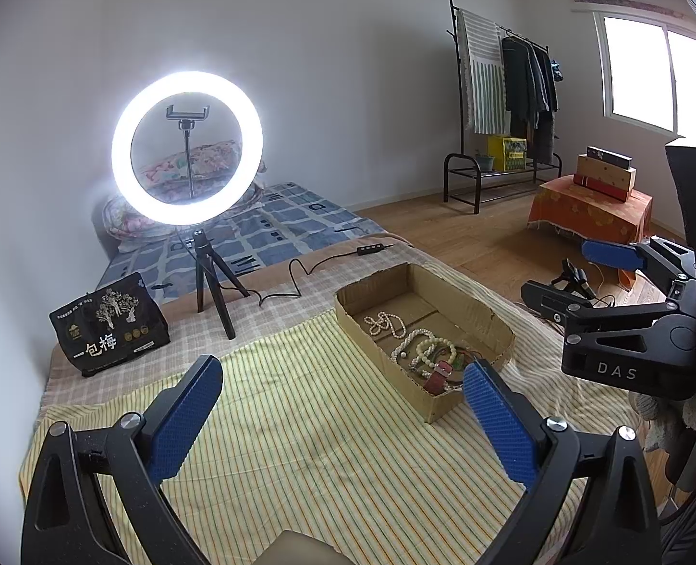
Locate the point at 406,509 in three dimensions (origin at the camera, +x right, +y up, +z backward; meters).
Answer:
(0.063, -0.239, -0.240)

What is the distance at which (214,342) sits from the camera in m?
0.496

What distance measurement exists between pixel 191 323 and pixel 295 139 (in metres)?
1.415

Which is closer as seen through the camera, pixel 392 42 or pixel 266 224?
pixel 266 224

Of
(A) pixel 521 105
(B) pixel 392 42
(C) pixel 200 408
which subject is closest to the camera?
(C) pixel 200 408

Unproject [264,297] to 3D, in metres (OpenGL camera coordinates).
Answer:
(-0.176, -0.032, -0.607)

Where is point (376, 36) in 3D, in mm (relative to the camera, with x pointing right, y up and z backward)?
(207, 1636, -1458)

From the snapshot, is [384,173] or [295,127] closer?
[295,127]

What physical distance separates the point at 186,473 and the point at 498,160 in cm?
239.9

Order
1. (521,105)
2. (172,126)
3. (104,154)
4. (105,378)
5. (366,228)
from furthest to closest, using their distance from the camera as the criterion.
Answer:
(521,105) → (172,126) → (104,154) → (366,228) → (105,378)

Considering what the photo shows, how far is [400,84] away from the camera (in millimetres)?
1705

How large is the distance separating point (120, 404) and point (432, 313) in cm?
56.2

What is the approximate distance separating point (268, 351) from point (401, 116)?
1.948m

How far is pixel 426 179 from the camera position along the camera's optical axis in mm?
2176

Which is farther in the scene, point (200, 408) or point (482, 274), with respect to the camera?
point (482, 274)

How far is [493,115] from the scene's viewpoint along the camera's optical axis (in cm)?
169.6

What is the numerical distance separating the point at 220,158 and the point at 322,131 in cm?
83.7

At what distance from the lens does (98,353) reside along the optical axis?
0.404 metres

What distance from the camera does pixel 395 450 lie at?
304 millimetres

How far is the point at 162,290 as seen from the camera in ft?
2.250

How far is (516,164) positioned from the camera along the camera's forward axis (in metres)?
1.931

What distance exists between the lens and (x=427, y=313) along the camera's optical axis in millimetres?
500

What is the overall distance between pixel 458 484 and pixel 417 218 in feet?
5.596
